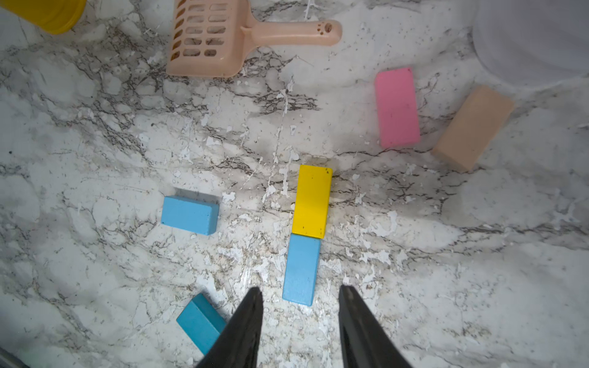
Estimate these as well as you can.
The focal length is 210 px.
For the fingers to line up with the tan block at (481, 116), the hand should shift 15 cm right.
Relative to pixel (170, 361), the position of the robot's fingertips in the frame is higher.
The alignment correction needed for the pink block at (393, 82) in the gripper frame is 8 cm right and 8 cm up.
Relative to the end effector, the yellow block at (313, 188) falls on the right.
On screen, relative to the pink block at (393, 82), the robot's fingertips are lower.
